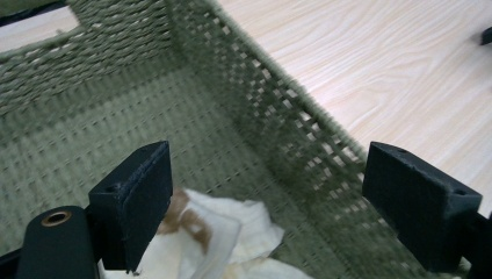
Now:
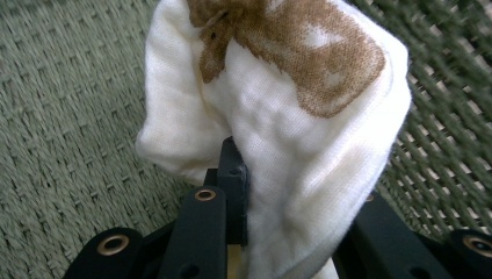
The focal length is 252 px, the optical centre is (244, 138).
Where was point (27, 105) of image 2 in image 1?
[45, 199]
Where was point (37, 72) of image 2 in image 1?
[53, 172]
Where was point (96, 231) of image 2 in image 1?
out of view
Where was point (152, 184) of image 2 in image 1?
hidden
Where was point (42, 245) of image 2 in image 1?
out of view
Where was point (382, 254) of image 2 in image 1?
on the gripper
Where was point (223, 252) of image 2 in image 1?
on the gripper
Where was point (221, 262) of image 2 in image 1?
on the gripper
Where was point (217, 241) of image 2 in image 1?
on the gripper
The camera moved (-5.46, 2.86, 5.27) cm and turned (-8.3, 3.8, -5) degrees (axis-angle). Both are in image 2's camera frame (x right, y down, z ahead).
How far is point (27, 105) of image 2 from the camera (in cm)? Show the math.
Same point in image 1: (45, 199)
Lens distortion: small
Without the rotation = (45, 199) rotated by (8.3, -3.8, 5) degrees = (18, 145)
Parallax in y = 145 - 105 = 40 px
Pixels from centre = 145 - 138 = 7 px
Depth = (focal length * move down - pixels from centre * move ahead) / parallax = (252 * 2.86 - 7 * 5.27) / 40 = (720.72 - 36.89) / 40 = 683.83 / 40 = 17.1 cm
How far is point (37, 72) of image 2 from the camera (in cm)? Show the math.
Same point in image 1: (53, 172)
Lens distortion: small
Without the rotation = (53, 172) rotated by (8.3, -3.8, 5) degrees = (25, 118)
Parallax in y = 118 - 72 = 46 px
Pixels from centre = 118 - 138 = -20 px
Depth = (focal length * move down - pixels from centre * move ahead) / parallax = (252 * 2.86 - (-20) * 5.27) / 46 = (720.72 - (-105.4)) / 46 = 826.12 / 46 = 18.0 cm
